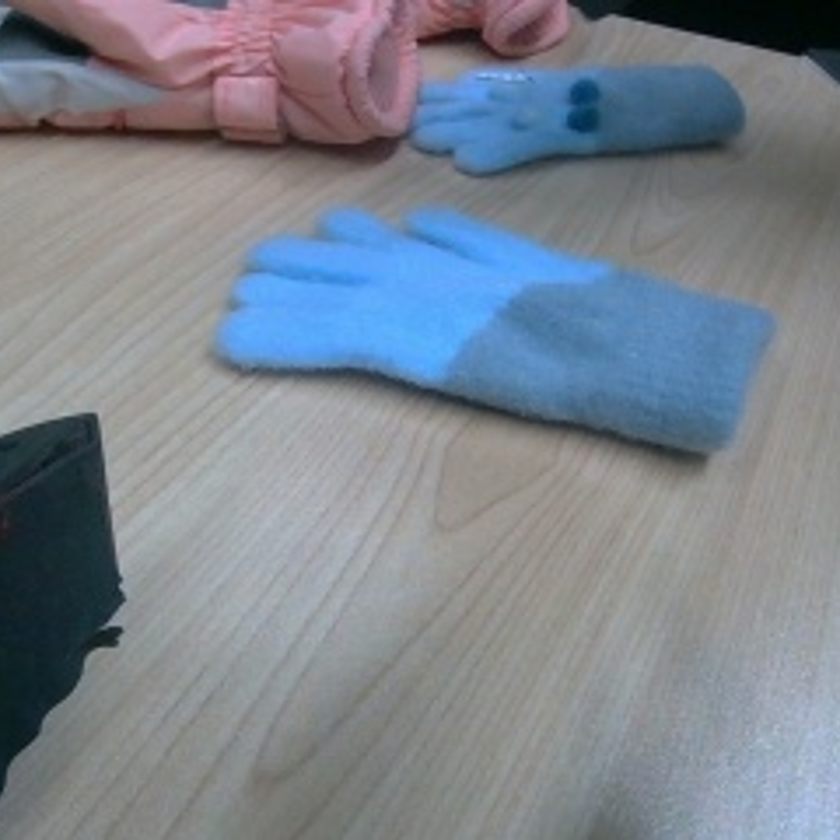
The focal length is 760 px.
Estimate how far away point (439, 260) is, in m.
0.210
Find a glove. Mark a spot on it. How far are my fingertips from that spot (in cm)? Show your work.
Where the fingertips would meet: pixel (477, 471), depth ≈ 11.4 cm
Glove: pixel (446, 306), depth ≈ 19.0 cm
Forward = object depth - fingertip depth = 19.0 - 11.4 = 7.6 cm
Right of the fingertips ≈ -0.1 cm
Down from the fingertips ≈ -3.6 cm
Straight-line distance = √(forward² + right² + down²) = √(7.6² + (-0.1)² + (-3.6)²) = 8.4 cm
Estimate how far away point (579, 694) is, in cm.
13.1
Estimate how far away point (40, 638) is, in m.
0.075
